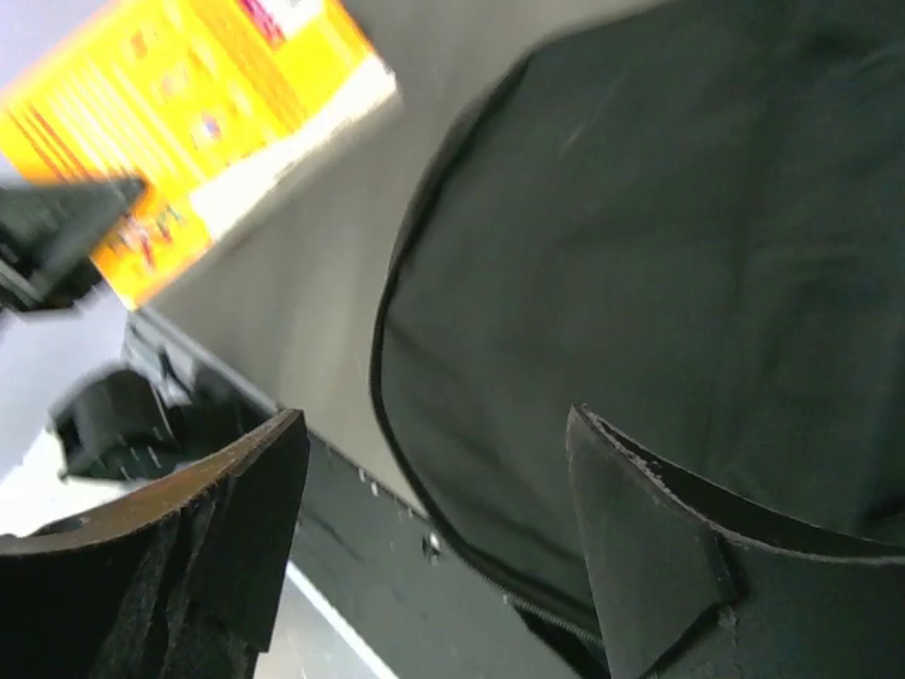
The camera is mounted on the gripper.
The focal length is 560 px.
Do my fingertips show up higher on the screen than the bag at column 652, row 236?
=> no
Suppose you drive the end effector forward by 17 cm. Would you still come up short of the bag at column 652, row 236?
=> no
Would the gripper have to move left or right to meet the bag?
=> right
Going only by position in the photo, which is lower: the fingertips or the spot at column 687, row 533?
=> the spot at column 687, row 533
